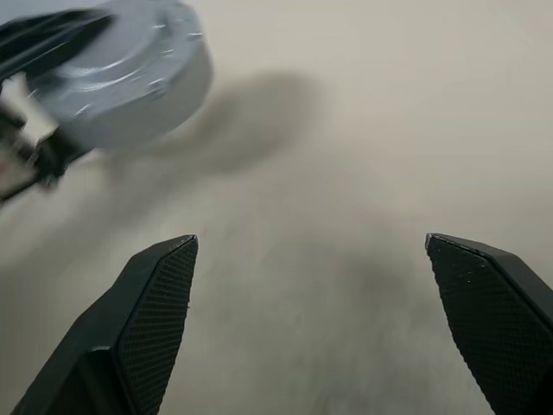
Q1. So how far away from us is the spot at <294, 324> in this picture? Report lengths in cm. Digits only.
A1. 12.9

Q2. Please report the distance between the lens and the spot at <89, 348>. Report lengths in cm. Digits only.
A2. 5.5

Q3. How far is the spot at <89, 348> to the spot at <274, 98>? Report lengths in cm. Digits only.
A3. 19.9

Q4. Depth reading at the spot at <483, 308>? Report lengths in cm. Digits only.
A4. 7.5

